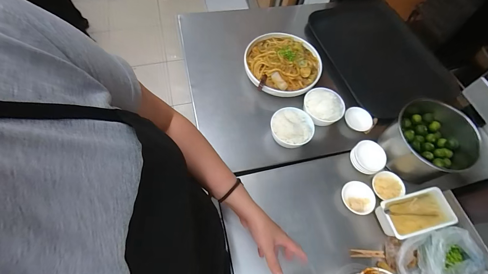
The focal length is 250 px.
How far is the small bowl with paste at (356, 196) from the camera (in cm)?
55.6
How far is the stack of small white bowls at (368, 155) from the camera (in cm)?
58.7
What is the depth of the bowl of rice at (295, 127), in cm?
61.8
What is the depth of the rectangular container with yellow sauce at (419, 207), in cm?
51.4
